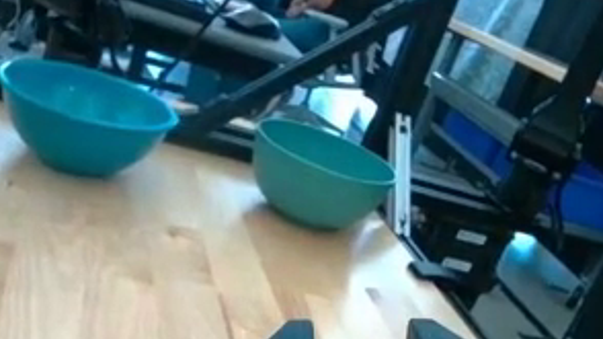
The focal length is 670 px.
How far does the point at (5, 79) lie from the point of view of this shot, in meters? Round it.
0.54 meters or so.
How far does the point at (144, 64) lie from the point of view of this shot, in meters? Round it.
1.10 meters or so.
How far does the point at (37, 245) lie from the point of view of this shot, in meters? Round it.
0.45 meters or so.
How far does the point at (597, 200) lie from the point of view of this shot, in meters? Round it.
3.23 meters or so.
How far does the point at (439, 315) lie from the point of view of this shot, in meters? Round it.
0.57 meters or so.
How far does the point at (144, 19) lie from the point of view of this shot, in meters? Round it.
1.09 meters or so.
